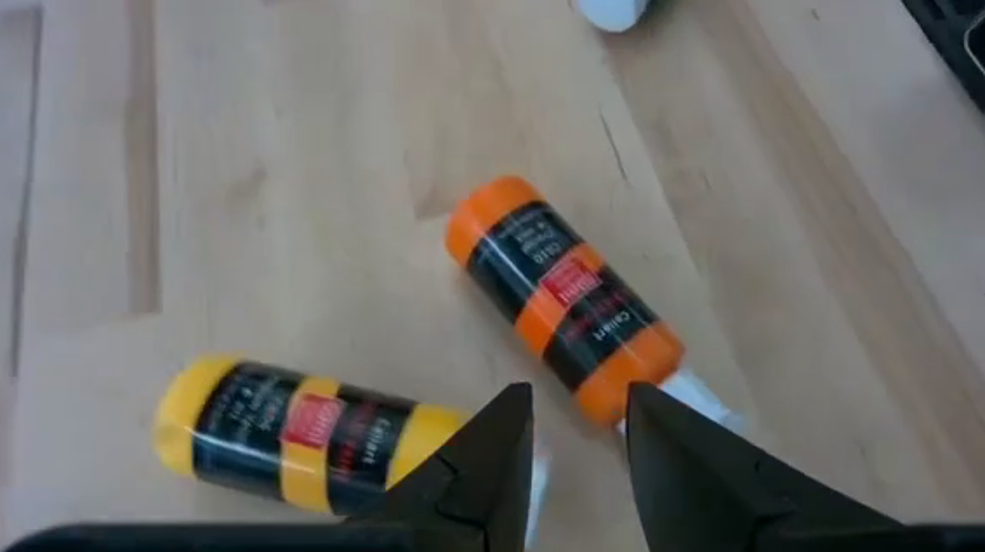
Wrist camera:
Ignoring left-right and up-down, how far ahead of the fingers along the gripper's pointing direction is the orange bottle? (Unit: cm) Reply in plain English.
4.4 centimeters ahead.

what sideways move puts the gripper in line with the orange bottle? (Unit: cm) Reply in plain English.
Looks like 0.5 centimeters right.

